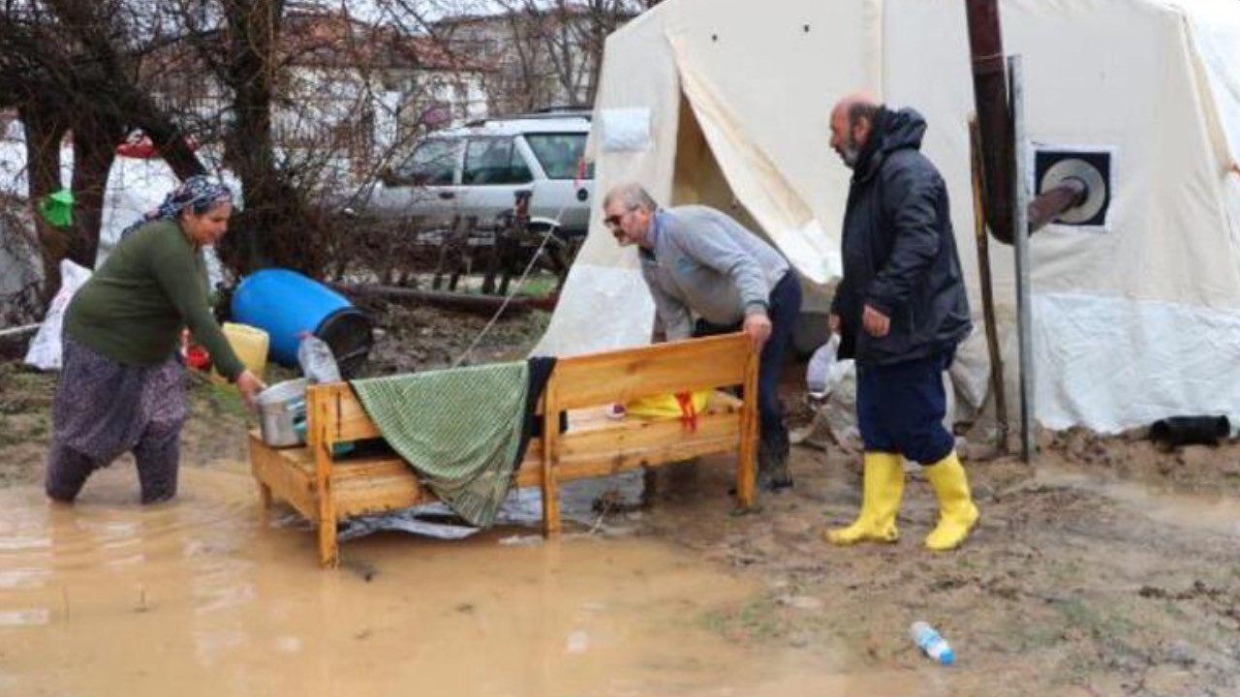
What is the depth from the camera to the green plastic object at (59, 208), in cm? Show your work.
Opposite edges: (64, 187), (64, 228)
Actual size parallel to the image plane ≈ 25.2 cm
Size in pixels = 228 - 187 = 41 px
Focal length ≈ 1420 px
Depth = focal length × actual size / size in pixels = 1420 × 25.2 / 41 = 872.8 cm
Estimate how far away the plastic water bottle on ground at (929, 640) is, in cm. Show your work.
Opposite edges: (912, 623), (952, 663)
Actual size parallel to the image plane ≈ 17.7 cm
Size in pixels = √((952 - 912)² + (663 - 623)²) = 57 px
Depth = focal length × actual size / size in pixels = 1420 × 17.7 / 57 = 440.9 cm
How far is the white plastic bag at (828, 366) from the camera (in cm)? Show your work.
Opposite edges: (836, 334), (816, 399)
Actual size parallel to the image plane ≈ 37.2 cm
Size in pixels = √((836 - 816)² + (399 - 334)²) = 68 px
Depth = focal length × actual size / size in pixels = 1420 × 37.2 / 68 = 776.8 cm
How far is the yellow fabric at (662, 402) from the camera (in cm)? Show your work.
Opposite edges: (624, 409), (708, 403)
Actual size parallel to the image plane ≈ 34.8 cm
Size in pixels = √((708 - 624)² + (409 - 403)²) = 84 px
Depth = focal length × actual size / size in pixels = 1420 × 34.8 / 84 = 588.3 cm
